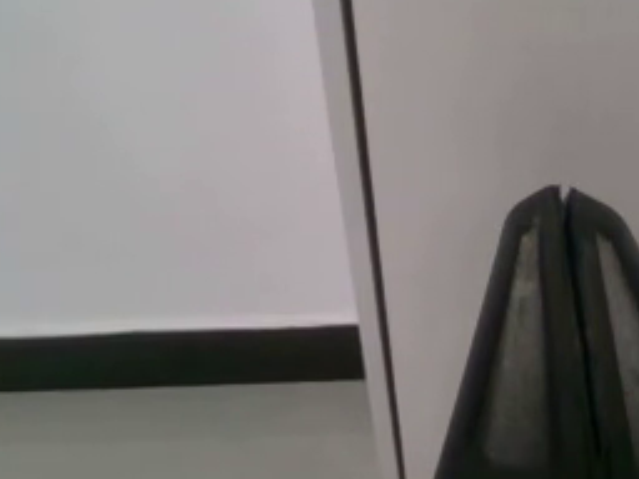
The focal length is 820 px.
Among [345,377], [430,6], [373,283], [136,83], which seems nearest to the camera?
[430,6]

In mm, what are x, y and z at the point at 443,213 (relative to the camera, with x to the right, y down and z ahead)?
(43, -9, 281)

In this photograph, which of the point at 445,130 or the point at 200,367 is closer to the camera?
the point at 445,130

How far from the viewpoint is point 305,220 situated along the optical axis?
616 millimetres

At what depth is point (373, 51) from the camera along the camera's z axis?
24.4 cm

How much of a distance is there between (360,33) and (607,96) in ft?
0.259

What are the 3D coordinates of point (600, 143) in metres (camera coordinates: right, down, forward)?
(0.092, -0.032, 0.258)

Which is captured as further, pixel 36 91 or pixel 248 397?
pixel 248 397

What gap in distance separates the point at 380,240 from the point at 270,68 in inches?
10.89

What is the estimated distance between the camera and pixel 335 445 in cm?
66.9

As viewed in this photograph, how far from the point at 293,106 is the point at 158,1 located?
10.1 cm

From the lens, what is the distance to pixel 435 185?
0.900ft

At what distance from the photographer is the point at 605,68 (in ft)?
0.789

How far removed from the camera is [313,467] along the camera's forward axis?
0.657m

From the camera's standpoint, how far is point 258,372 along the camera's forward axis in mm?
709

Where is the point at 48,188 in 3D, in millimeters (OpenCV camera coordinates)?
(-183, -35, 624)

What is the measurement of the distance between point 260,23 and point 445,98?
0.961 feet

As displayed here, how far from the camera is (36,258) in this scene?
66.7cm

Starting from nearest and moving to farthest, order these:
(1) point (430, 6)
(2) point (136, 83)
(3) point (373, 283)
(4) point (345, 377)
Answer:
1. (1) point (430, 6)
2. (3) point (373, 283)
3. (2) point (136, 83)
4. (4) point (345, 377)

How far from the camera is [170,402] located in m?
0.725

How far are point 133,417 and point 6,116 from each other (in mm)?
268

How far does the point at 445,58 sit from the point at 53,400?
0.597 meters

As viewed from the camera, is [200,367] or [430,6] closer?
[430,6]
